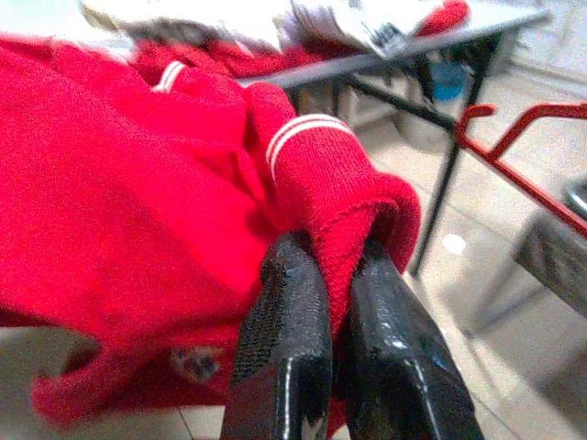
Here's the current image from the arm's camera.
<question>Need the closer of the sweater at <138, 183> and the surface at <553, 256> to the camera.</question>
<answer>sweater at <138, 183></answer>
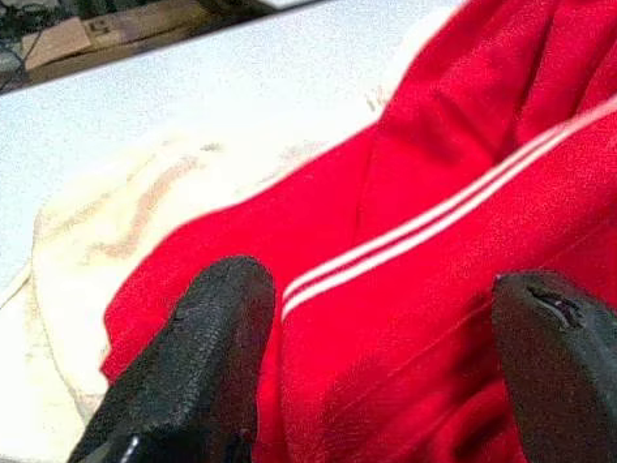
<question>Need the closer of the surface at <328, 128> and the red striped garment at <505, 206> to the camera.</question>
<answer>red striped garment at <505, 206></answer>
